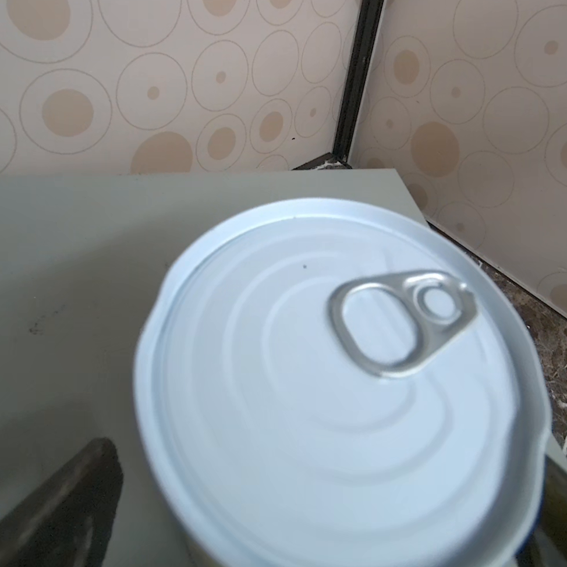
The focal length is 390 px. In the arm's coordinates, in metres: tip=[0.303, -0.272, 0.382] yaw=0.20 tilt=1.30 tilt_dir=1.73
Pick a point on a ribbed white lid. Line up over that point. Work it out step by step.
Ribbed white lid: at (332, 390)
Spot straight below the gripper: (307, 464)
Gap right in the picture ≈ 0.001 m
Gap up in the picture ≈ 0.001 m
Picture right, in the arm's axes = (cos(yaw), sin(yaw)) = (cos(0.20), sin(0.20)) = (0.980, 0.199)
Picture up, in the arm's axes = (-sin(yaw), cos(yaw)) = (-0.199, 0.980)
Move = gap right · picture right + gap up · picture up = 0.001 · (0.980, 0.199) + 0.001 · (-0.199, 0.980) = (0.001, 0.001) m
New position = tip + move = (0.303, -0.272) + (0.001, 0.001) = (0.304, -0.271) m
Distance to move = √(0.001² + 0.001²) = 0.001 m
Already lined up (within 0.02 m)? 0.001 < 0.02, so yes
